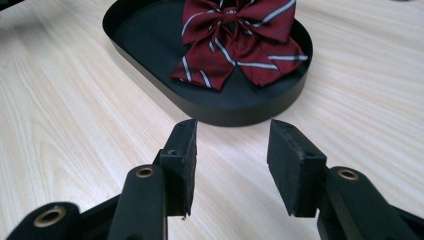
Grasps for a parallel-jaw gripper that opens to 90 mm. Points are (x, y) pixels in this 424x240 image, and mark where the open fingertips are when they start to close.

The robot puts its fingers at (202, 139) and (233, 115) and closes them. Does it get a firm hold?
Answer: No

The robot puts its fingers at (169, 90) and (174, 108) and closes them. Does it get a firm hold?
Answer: No

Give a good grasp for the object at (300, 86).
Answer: [[163, 112], [180, 87]]

